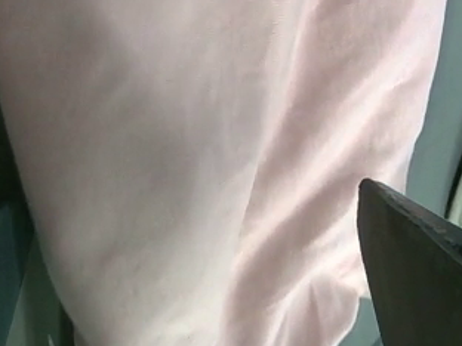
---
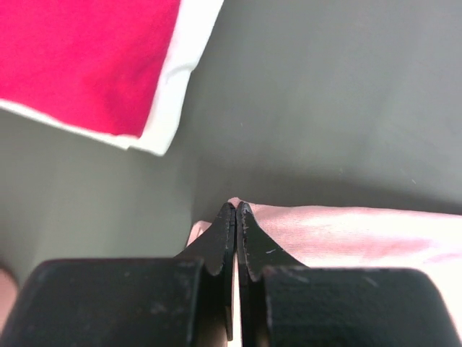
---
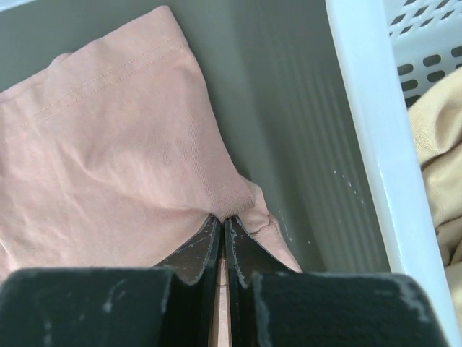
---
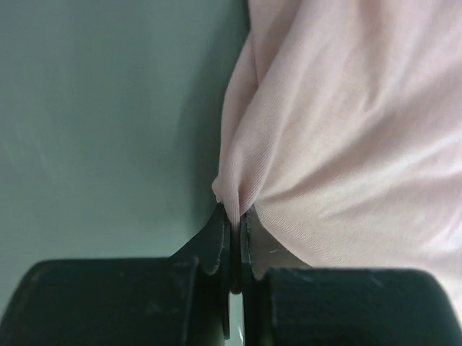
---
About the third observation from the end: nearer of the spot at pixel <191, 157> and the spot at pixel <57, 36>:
The spot at pixel <57, 36>
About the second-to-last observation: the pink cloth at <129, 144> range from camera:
0.167 m
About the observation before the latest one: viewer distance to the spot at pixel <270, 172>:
0.182 m
